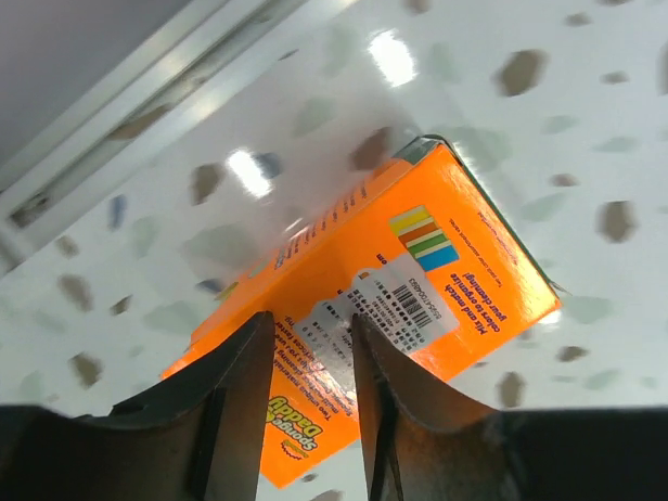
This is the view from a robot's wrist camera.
**Question:** Could you estimate how far the point at (41, 140) is from the camera in centimetres? Number only.
**Answer:** 17.9

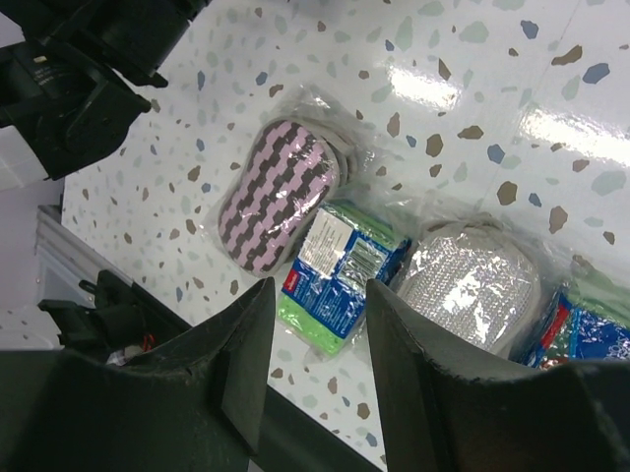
**Question:** Could you estimate how far the point at (272, 35) is from the camera in centimetres? Number only.
**Answer:** 39.0

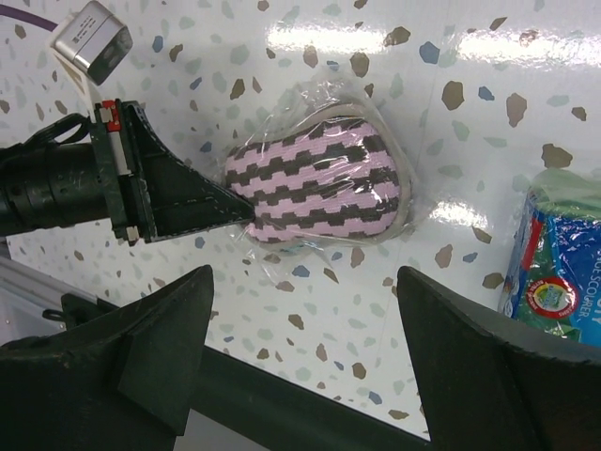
**Question:** Could you estimate how far the point at (76, 100) is from the camera in centimetres? Number only.
**Answer:** 41.0

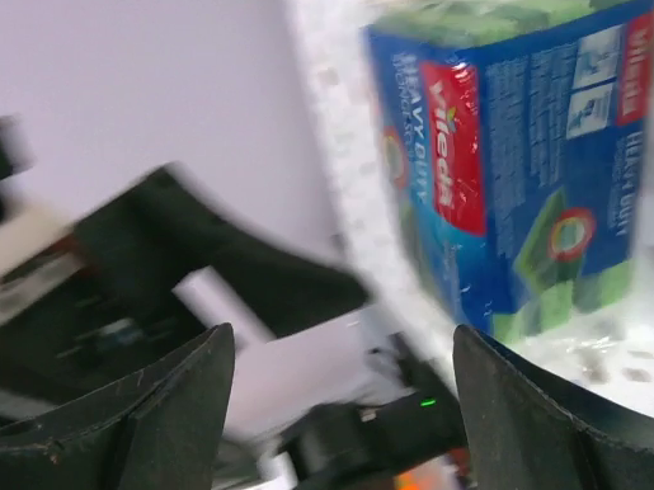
**Question:** Could you estimate how far the point at (249, 371) is from the camera in centimetres? Number only.
**Answer:** 73.4

